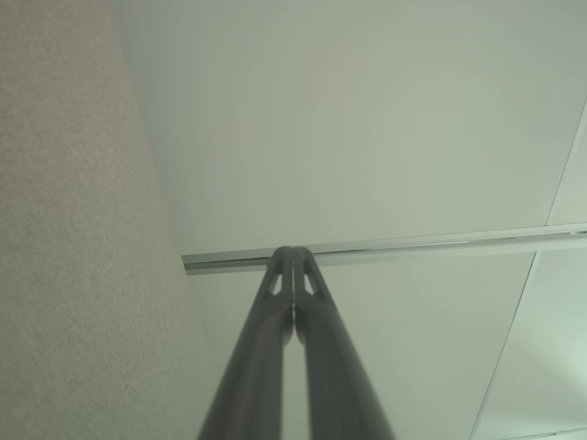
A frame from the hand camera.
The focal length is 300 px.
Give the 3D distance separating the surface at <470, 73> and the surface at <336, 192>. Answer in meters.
0.340 m
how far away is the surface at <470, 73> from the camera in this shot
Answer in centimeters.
55.0 cm
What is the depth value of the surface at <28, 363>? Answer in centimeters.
17.4 cm
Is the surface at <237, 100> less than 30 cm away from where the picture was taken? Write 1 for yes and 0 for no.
0
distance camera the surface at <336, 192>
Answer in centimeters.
65.5 cm
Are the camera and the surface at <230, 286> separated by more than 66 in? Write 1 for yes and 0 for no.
0
